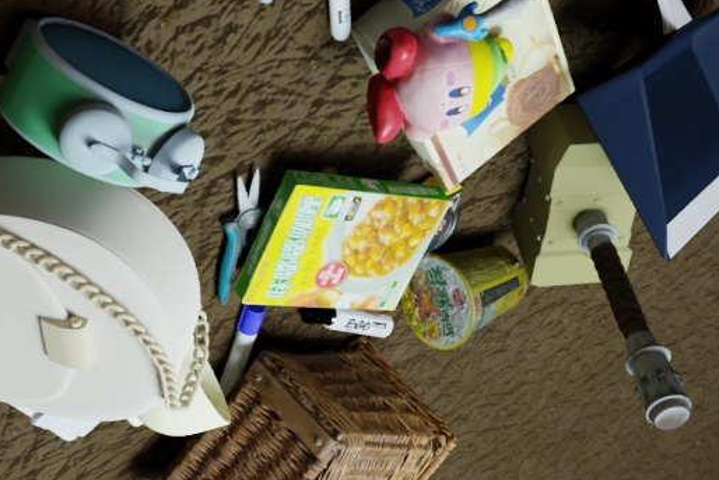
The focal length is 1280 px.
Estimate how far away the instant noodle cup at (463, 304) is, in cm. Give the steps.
Endpoints: (409, 328), (510, 252)
True size ≈ 13.0 cm
Apparent size = √((510 − 409)² + (328 − 252)²) = 126 px
Depth = focal length × true size / apparent size = 1280 × 13.0 / 126 = 132.1 cm
